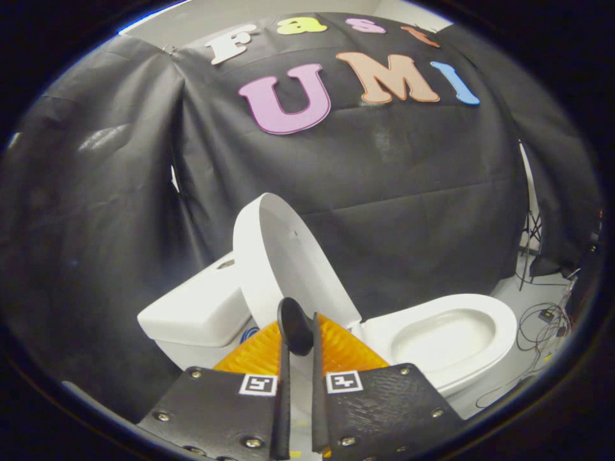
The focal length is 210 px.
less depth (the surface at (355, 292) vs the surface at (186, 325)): surface at (186, 325)
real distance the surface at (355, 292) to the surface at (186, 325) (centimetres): 69.8
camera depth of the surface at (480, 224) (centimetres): 62.9
